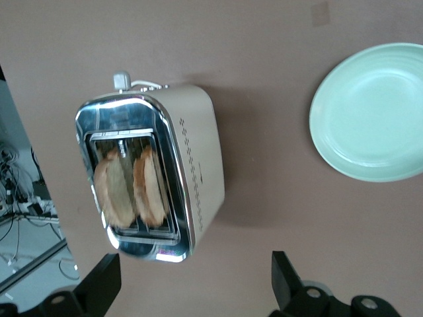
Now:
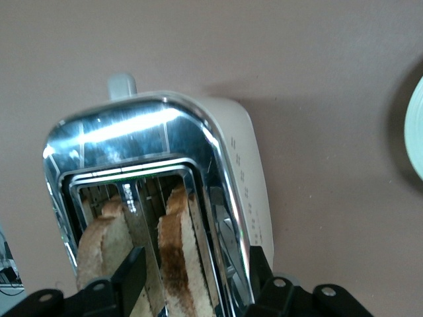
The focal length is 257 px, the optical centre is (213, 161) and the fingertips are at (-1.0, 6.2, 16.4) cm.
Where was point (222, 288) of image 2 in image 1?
[170, 202]
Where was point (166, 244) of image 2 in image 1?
[136, 172]
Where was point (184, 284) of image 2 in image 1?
[144, 193]
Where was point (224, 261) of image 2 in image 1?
[172, 187]
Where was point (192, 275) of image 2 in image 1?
[152, 192]
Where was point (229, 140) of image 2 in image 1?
[178, 121]
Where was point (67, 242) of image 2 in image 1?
[88, 170]
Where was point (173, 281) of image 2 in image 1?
[139, 190]
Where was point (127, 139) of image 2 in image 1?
[120, 116]
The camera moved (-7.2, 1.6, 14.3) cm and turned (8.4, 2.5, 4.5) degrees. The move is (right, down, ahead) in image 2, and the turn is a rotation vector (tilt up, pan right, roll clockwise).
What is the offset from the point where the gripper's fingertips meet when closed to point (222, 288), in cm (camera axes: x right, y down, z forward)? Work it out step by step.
Same point in image 1: (170, 202)
Lens distortion: small
Corrected for the turn = (170, 202) rotated by (-8.4, -2.5, -4.5) degrees = (162, 246)
Disparity in x = 162 - 222 = -60 px
Pixels from centre = 162 - 213 = -51 px
Depth = (focal length · move right - pixels from centre · move ahead) / disparity = (257 · (-7.2) - (-51) · 14.3) / (-60) = (-1850.4 - (-729.3)) / (-60) = -1121.1 / (-60) = 18.7 cm
Right of the camera = (x - centre x) · depth / focal length = (222 - 213) · 18.7 / 257 = 0.7 cm
Down from the camera = (y - centre y) · depth / focal length = (288 - 161) · 18.7 / 257 = 9.2 cm
From the fingertips = (right, down, depth) - fingertips = (0.7, 9.2, 18.7) - (-1.0, 6.2, 16.4) = (1.7, 3.0, 2.3) cm
Is that point where the fingertips would close? no
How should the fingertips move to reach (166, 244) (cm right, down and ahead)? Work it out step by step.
Same point in image 1: (136, 172)
Lens distortion: small
Corrected for the turn = (136, 172) rotated by (-8.4, -2.5, -4.5) degrees = (125, 217)
Disparity in x = 125 - 166 = -41 px
Pixels from centre = 125 - 213 = -88 px
Depth = (focal length · move right - pixels from centre · move ahead) / disparity = (257 · (-7.2) - (-88) · 14.3) / (-41) = (-1850.4 - (-1258.4)) / (-41) = -592 / (-41) = 14.4 cm
Right of the camera = (x - centre x) · depth / focal length = (166 - 213) · 14.4 / 257 = -2.6 cm
Down from the camera = (y - centre y) · depth / focal length = (244 - 161) · 14.4 / 257 = 4.7 cm
From the fingertips = (right, down, depth) - fingertips = (-2.6, 4.7, 14.4) - (-1.0, 6.2, 16.4) = (-1.6, -1.5, -2.0) cm
Is that point where the fingertips would close? maybe
